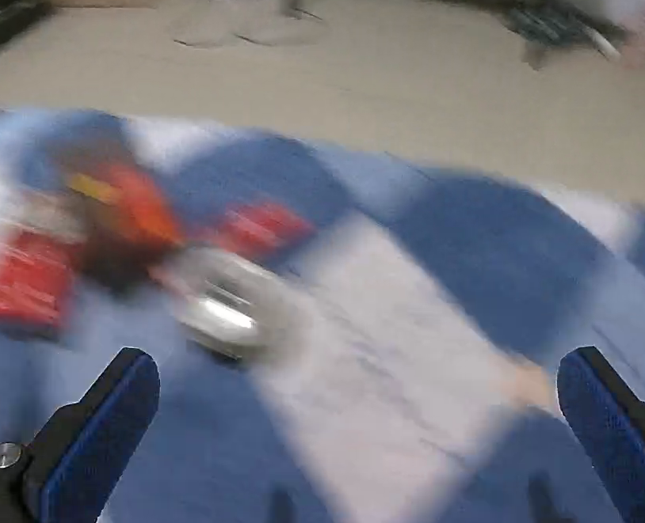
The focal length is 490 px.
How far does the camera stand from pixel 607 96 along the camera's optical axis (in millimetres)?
1586

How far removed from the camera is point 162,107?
4.652 feet

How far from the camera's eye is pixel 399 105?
4.768ft

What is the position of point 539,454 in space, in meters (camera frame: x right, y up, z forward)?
(0.109, -0.103, 0.226)

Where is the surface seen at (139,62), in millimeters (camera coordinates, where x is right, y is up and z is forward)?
(-683, 703, 1614)

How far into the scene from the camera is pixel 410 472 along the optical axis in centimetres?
22.9

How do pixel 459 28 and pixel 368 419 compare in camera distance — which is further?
pixel 459 28

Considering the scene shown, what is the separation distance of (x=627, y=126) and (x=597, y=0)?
94.1 centimetres

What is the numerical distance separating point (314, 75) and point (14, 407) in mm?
1488

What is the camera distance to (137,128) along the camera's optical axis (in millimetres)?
404

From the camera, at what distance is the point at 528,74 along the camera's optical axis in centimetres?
164.3

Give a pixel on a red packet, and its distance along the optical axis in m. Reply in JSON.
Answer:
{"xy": [27, 280], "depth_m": 0.285}

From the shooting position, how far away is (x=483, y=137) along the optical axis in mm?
1363

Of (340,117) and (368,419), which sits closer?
(368,419)

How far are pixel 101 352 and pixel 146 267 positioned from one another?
6.3cm

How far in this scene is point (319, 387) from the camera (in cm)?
26.1

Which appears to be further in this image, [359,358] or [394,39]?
[394,39]

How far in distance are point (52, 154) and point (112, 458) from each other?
387 millimetres
